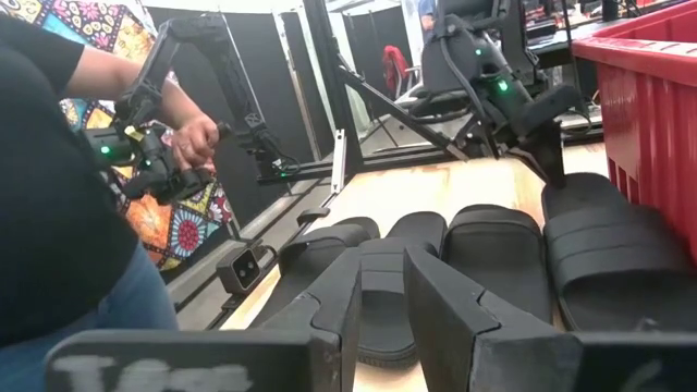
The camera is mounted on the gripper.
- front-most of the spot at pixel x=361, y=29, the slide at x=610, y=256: the slide at x=610, y=256
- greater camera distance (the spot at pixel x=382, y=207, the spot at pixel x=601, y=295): the spot at pixel x=382, y=207
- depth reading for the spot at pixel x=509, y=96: 0.41 m
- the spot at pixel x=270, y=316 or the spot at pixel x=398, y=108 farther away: the spot at pixel x=398, y=108
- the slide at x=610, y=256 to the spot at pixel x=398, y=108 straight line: 0.53 m
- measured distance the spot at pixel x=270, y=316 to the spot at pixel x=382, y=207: 0.31 m
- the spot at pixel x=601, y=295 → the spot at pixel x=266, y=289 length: 0.36 m
